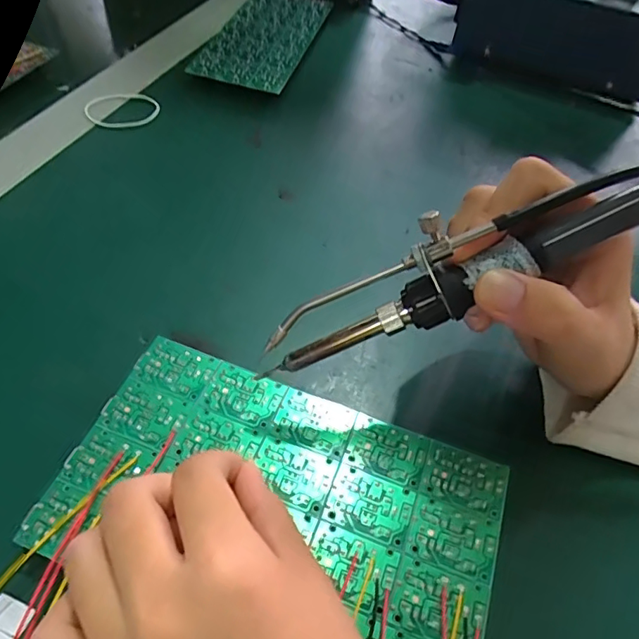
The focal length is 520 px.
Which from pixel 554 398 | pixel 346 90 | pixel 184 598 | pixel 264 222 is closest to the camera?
pixel 184 598

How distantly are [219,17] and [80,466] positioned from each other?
0.452 m

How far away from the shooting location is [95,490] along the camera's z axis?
0.208 m

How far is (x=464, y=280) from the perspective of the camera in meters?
0.188

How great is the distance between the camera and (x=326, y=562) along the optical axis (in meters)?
0.199

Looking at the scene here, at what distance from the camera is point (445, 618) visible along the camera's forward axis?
191mm

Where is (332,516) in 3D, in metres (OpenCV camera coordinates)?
(0.005, 0.080, 0.210)

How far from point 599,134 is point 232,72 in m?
0.307

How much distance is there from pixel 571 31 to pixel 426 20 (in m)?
0.147

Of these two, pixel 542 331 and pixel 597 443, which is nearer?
pixel 542 331

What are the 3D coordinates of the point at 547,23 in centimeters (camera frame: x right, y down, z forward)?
(19.1, -24.7, 43.2)

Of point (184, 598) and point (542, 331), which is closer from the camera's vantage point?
point (184, 598)

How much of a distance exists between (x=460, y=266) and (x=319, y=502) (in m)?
0.111

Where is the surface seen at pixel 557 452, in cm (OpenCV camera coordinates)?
(11.3, 6.3, 24.6)

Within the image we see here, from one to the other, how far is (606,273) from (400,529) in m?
0.127

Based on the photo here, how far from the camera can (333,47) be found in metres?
0.461

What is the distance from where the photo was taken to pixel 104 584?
0.150 m

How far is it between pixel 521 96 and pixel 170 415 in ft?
1.281

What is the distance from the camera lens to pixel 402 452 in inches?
9.01

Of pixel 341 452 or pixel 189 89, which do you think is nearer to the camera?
pixel 341 452

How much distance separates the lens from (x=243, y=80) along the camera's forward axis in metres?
0.404

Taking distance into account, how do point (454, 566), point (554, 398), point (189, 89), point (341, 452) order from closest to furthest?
point (454, 566), point (341, 452), point (554, 398), point (189, 89)

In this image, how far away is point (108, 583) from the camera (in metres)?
0.150
